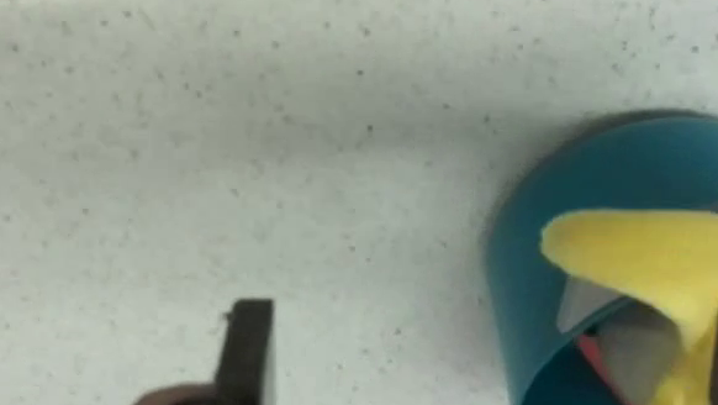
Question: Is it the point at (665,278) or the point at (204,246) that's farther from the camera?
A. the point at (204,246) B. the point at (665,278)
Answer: A. the point at (204,246)

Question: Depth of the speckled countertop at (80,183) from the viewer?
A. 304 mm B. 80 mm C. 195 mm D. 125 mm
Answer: A. 304 mm

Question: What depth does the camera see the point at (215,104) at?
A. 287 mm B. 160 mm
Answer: A. 287 mm

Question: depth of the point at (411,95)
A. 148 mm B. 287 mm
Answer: B. 287 mm

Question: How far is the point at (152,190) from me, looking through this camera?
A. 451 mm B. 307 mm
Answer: B. 307 mm

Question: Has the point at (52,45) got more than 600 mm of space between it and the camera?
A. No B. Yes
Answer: A. No

